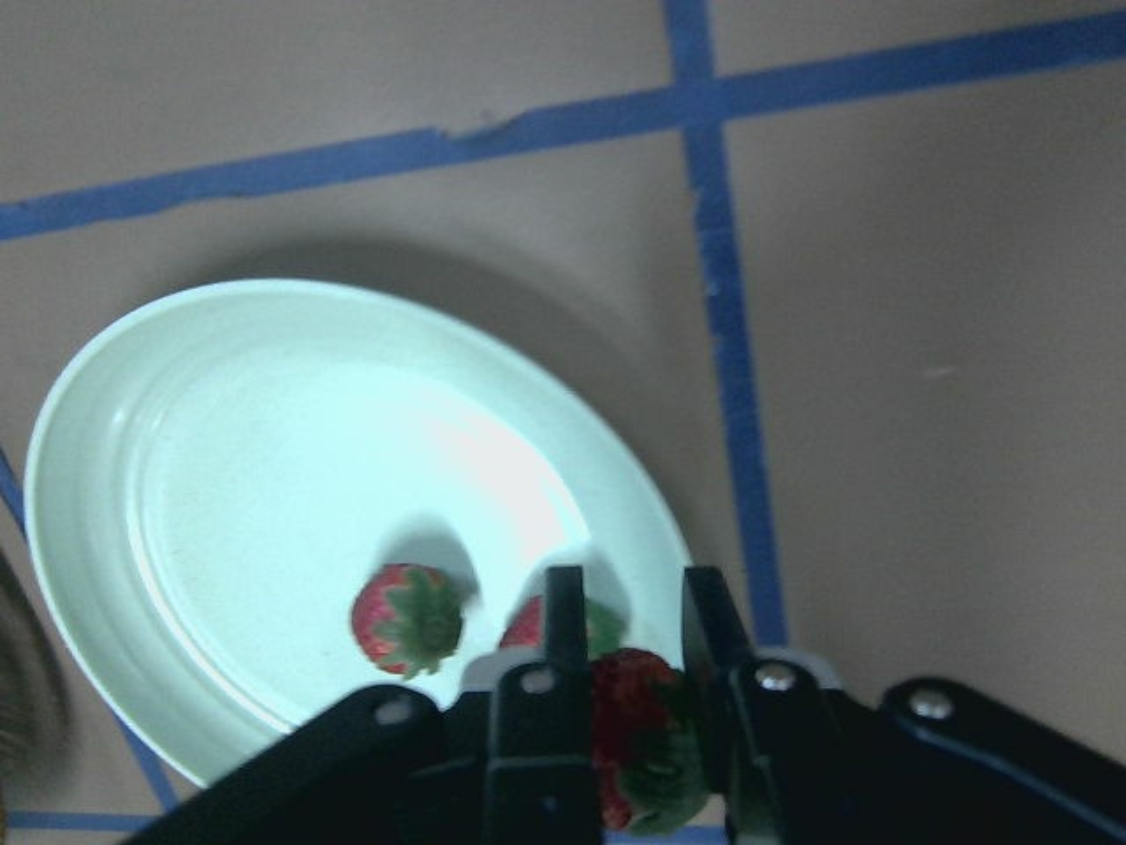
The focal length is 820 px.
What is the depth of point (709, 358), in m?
0.21
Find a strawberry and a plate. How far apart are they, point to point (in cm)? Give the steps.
Strawberry: pixel (409, 608), depth ~ 22.6 cm
Plate: pixel (259, 440), depth ~ 23.7 cm
Difference across the image ~ 6.4 cm
Depth difference = 23.7 - 22.6 = 1.1 cm
Total distance = sqrt(difference across the image**2 + depth difference**2) = sqrt(6.4**2 + 1.1**2) = 6.5 cm
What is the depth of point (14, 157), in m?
0.22
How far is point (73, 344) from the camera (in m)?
0.24
